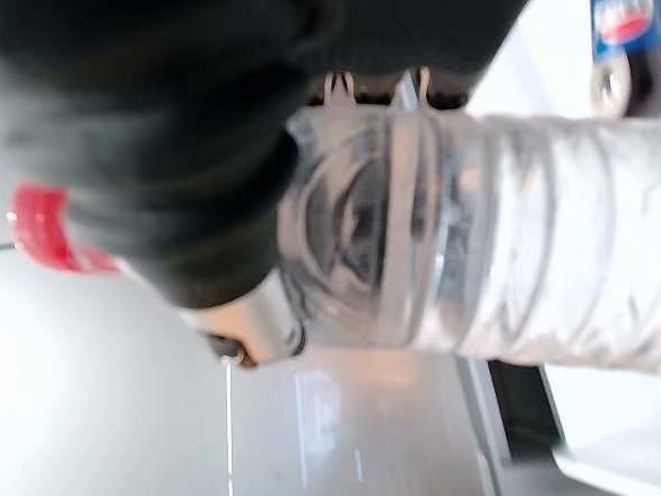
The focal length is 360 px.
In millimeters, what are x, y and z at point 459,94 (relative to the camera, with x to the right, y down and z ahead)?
(41, -49, 121)

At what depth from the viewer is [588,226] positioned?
0.286 feet

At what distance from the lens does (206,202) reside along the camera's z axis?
0.205 feet

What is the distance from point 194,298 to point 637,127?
4.68 inches

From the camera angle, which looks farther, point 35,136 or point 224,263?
point 224,263

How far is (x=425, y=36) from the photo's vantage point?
70mm

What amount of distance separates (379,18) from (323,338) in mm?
81

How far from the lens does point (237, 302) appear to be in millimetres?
84

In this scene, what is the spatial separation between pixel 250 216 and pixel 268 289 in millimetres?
26

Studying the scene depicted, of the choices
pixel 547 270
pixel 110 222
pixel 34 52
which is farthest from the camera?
pixel 547 270

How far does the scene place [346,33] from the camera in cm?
6.4

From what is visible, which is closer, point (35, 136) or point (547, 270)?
point (35, 136)

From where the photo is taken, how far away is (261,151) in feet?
0.20

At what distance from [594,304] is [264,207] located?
0.08 meters

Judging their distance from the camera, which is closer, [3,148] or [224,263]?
[3,148]

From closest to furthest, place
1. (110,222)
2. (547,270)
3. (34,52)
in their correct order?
(34,52)
(110,222)
(547,270)

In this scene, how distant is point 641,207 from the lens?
8.6cm

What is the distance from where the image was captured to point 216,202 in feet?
0.21

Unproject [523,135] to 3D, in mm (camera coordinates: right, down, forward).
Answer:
(49, -28, 96)

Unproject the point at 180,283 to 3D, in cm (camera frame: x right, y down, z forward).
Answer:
(-3.3, 0.8, 7.6)

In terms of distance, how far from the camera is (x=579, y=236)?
0.09m

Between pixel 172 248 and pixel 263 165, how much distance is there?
23mm

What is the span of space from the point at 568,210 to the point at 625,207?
12 millimetres
